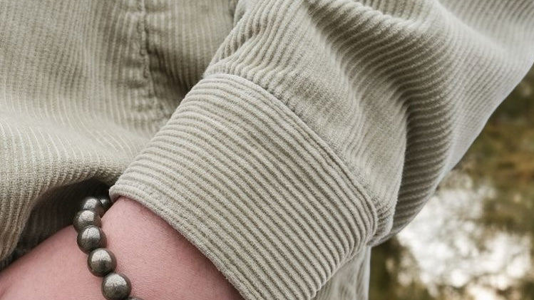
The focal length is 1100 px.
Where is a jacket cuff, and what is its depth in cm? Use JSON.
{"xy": [253, 194], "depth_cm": 43.5}
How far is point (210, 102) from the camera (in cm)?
44.5
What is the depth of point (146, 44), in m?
0.505
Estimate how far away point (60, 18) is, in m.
0.492
